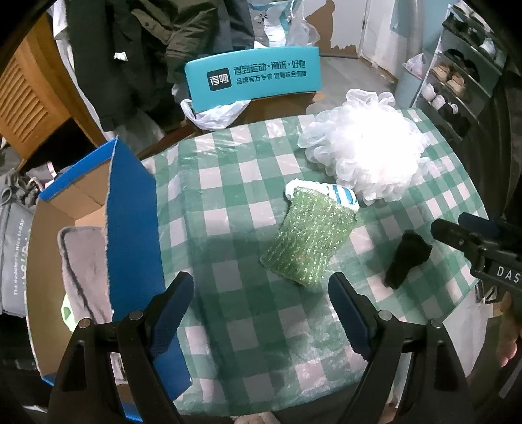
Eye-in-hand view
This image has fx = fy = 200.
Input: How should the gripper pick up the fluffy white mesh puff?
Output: Gently, without snagging the mesh
Input: Let me know the depth of the glittery green sponge cloth near (308, 239).
Output: 22.1 centimetres.
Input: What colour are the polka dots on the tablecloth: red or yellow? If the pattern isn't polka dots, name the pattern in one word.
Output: Checked
Input: Report the depth value at the thing near (341, 195).
Output: 22.0 centimetres.
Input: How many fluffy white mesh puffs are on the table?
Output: There is one fluffy white mesh puff on the table.
Input: Please work out how wide the glittery green sponge cloth near (308, 239) is.
Output: 7.2 centimetres.
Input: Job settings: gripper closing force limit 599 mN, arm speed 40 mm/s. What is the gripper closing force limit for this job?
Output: 599 mN
